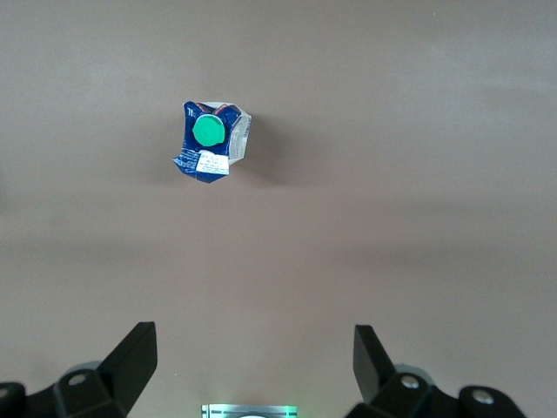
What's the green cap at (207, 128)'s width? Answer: About 1.3 in across.
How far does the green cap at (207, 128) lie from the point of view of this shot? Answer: Close to 13.9 in.
